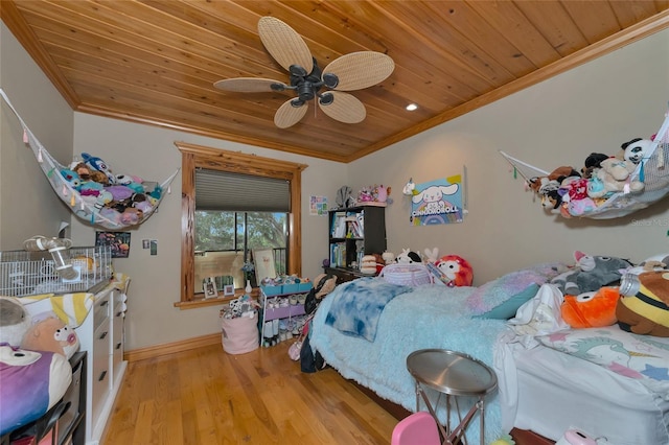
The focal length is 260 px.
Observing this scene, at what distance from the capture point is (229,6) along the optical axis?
133 centimetres

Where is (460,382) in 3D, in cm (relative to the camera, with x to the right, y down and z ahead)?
(51, 64, 104)

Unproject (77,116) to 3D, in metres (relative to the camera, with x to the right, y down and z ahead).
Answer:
(-2.33, -0.96, 2.35)

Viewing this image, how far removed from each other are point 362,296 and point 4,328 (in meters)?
1.78

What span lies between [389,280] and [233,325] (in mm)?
1635

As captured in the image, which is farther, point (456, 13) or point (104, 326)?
point (104, 326)

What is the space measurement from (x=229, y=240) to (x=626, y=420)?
3272 millimetres

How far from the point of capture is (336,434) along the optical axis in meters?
1.57

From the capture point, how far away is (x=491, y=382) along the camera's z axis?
1.03 metres

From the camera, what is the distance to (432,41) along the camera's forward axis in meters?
1.58

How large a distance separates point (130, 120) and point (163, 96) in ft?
2.16

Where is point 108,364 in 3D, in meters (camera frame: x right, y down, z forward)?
(-1.55, 0.97, 1.76)

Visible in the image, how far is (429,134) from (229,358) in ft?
10.0

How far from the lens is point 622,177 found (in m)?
1.34

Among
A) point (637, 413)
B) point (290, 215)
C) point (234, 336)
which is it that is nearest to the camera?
point (637, 413)

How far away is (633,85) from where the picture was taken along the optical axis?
152 centimetres

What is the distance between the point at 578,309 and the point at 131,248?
11.2ft

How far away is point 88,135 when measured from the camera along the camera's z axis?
2.38 metres

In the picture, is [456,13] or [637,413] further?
[456,13]

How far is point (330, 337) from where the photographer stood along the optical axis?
2088 mm

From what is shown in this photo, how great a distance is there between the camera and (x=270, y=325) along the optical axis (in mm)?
2840

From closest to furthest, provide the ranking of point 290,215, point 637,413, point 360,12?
point 637,413
point 360,12
point 290,215

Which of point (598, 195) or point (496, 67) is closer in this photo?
point (598, 195)
